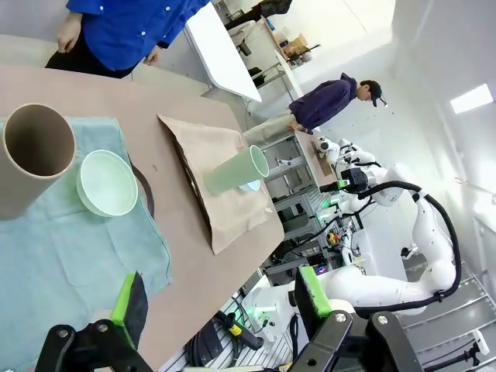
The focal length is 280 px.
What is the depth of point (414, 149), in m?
3.915
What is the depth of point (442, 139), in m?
3.135
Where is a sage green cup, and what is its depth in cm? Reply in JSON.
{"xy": [246, 167], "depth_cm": 69.3}
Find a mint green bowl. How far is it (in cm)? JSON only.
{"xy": [107, 186], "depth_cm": 44.6}
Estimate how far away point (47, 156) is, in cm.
28.1
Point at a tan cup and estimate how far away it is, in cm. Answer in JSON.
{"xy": [36, 141], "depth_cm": 26.2}
